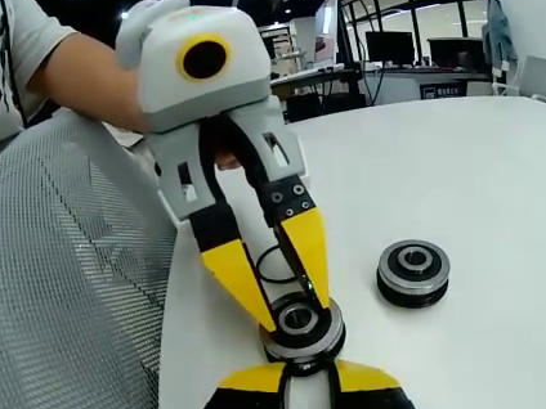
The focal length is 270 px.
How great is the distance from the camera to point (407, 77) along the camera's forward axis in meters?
1.766

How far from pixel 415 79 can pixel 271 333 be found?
2151mm

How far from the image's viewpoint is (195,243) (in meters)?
0.252

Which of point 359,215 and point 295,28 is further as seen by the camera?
point 295,28

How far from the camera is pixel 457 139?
34.2cm

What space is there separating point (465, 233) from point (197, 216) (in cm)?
18.5

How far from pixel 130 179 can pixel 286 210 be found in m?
0.225

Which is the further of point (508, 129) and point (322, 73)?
point (322, 73)

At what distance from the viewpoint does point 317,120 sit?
2.014 feet

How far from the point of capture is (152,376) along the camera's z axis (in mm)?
147

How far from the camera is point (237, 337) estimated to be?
145 mm

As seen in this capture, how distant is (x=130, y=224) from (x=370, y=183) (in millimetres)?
245

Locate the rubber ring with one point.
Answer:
[335, 335]

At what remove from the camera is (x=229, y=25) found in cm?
9.6

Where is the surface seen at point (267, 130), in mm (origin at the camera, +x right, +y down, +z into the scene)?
(-4, -40, 143)

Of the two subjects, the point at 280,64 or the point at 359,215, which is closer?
the point at 359,215

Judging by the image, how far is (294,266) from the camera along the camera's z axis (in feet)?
0.467

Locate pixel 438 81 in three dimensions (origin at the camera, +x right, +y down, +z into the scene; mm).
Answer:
(1229, -995, 1668)
